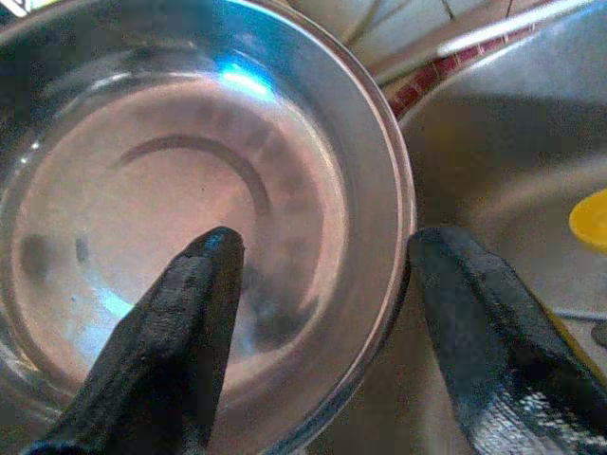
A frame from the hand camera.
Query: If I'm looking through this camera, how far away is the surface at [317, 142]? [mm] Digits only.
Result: 154
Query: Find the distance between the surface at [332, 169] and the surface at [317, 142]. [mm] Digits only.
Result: 13
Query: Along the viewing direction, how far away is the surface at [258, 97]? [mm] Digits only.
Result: 159
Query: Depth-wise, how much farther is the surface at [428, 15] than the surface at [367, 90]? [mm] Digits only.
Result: 215
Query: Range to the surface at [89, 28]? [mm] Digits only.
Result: 145
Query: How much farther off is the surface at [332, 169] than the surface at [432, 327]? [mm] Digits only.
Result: 67
